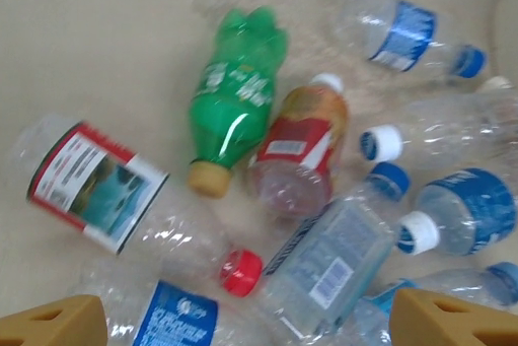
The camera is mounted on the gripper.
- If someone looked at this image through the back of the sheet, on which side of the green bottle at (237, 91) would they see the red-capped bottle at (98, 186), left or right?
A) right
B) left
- A
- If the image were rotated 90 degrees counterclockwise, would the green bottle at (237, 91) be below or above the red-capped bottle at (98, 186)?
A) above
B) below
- A
